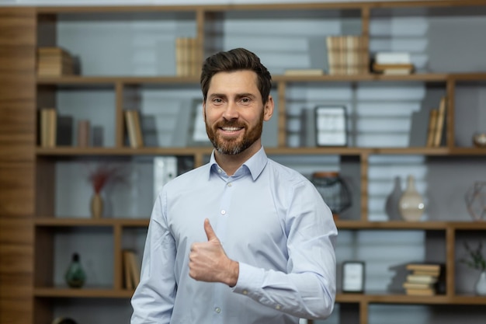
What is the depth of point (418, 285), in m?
4.53
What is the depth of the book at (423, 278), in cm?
453.1
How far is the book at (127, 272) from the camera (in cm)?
469.1
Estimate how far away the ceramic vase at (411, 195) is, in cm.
458.6
